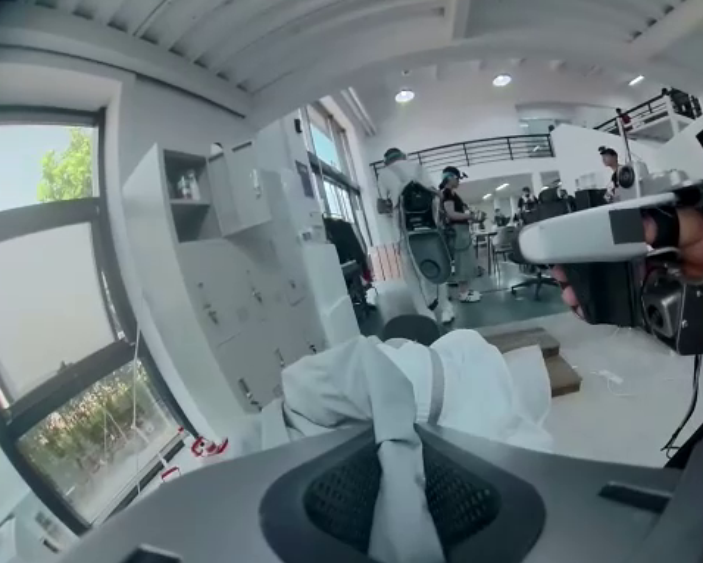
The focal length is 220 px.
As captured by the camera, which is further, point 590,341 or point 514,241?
point 590,341

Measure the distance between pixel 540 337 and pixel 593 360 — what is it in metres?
0.532

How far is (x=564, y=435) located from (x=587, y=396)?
43.7cm

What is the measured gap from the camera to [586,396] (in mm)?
903

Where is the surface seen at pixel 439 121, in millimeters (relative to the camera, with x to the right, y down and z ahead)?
(2576, -5353, 6304)

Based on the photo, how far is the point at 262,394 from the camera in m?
1.088

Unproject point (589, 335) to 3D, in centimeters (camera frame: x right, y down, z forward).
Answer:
(231.0, 45.9, 140.1)

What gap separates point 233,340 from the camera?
102.2 centimetres

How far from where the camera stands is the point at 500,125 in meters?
5.853

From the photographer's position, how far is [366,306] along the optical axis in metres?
3.355

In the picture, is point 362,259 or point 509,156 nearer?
point 362,259

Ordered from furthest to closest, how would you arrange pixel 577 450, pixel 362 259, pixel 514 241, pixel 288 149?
pixel 362 259
pixel 288 149
pixel 577 450
pixel 514 241

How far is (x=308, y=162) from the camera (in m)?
3.360

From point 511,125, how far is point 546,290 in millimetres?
6824

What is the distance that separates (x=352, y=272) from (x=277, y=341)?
1.786 meters

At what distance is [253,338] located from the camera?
45.10 inches

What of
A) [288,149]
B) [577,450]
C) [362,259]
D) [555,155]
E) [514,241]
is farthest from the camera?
[555,155]

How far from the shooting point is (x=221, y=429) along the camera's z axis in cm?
109.7

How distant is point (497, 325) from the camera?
2078mm

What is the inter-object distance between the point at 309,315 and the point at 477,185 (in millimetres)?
7893

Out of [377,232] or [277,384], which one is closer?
[277,384]

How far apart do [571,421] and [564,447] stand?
8.75 inches

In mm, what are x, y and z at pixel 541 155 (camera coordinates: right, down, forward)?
(6653, -5053, 6035)
